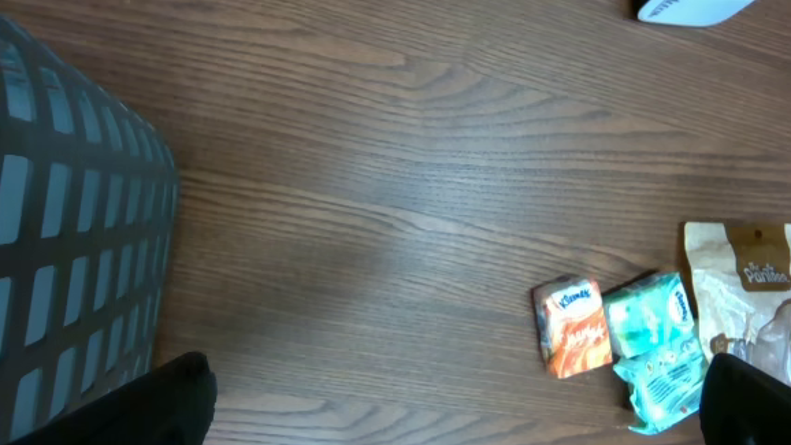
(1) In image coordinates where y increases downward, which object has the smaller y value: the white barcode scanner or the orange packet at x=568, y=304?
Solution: the white barcode scanner
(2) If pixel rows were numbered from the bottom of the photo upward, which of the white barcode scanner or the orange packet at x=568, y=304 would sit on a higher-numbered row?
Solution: the white barcode scanner
